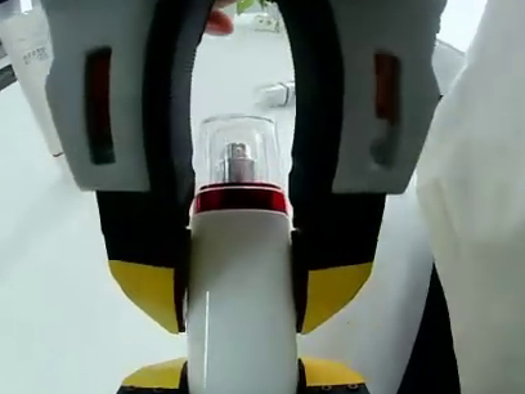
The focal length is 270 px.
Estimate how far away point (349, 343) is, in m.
0.16
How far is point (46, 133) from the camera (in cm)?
20.4
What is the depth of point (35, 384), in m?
0.13
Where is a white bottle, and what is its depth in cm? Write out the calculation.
Pixel: (245, 238)
Edges: (186, 314), (294, 311)
Span in the image = sqrt((294 - 186)**2 + (314 - 311)**2) = 108 px
True span ~ 3.6 cm
Depth = focal length * true span / span in the image = 270 * 3.6 / 108 = 9.0 cm
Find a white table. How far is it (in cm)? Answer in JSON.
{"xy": [45, 219], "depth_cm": 21.4}
